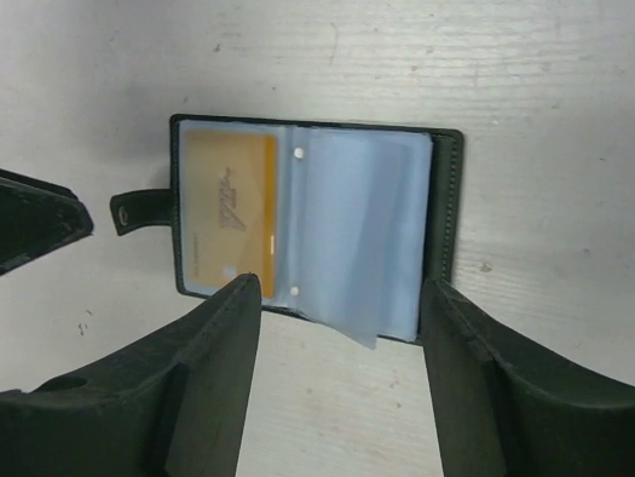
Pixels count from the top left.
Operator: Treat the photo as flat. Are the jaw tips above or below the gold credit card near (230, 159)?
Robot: below
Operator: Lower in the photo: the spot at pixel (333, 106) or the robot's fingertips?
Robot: the robot's fingertips
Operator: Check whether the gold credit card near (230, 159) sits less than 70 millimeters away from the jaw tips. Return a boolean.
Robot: false
